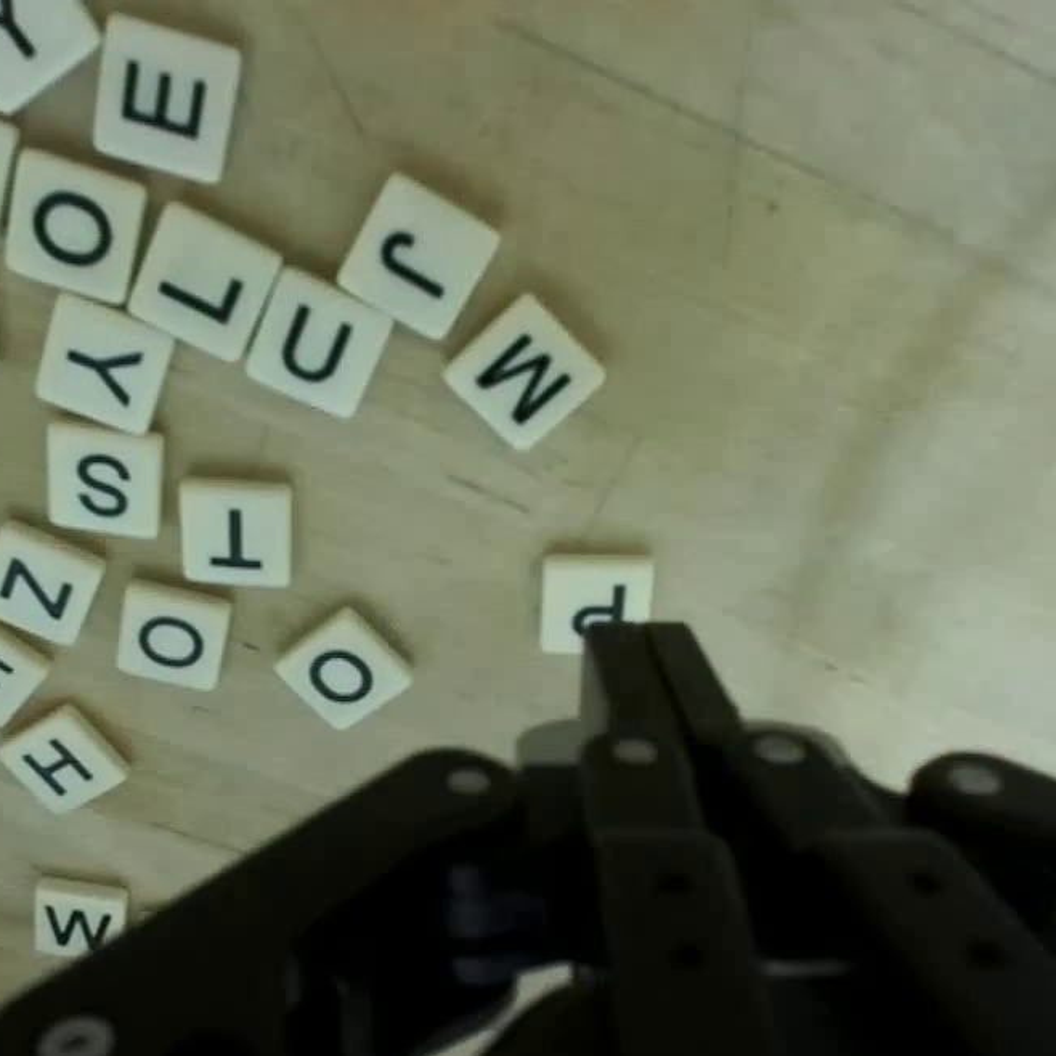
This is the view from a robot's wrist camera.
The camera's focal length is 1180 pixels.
Question: How wide do my fingers need to spread to hold the clustered letter tiles?
Answer: 0.8 inches

Question: In this picture, how far from the camera is the clustered letter tiles?
Answer: 7.7 inches

